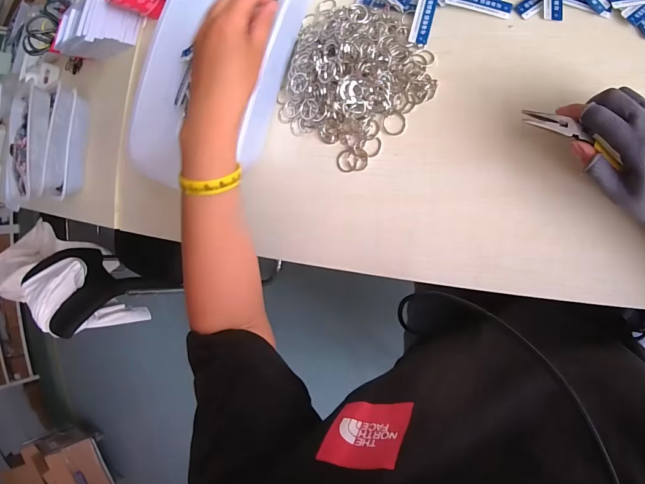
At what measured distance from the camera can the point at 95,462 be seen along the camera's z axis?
242.5cm

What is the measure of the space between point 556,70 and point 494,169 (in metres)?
0.123

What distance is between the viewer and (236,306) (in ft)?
1.136

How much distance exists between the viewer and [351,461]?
220mm

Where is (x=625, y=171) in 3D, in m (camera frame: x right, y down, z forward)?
(0.225, -0.055, 0.213)

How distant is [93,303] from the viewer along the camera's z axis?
2.724 feet

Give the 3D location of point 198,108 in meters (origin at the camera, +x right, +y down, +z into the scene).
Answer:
(-0.106, -0.108, 0.287)

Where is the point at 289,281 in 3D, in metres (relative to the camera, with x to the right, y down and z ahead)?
(-0.113, 0.133, 1.270)

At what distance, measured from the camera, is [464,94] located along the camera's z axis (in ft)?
1.100

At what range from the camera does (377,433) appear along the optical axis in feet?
0.797

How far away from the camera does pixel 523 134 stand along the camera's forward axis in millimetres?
311

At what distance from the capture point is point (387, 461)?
0.212 metres

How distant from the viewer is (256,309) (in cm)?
37.9
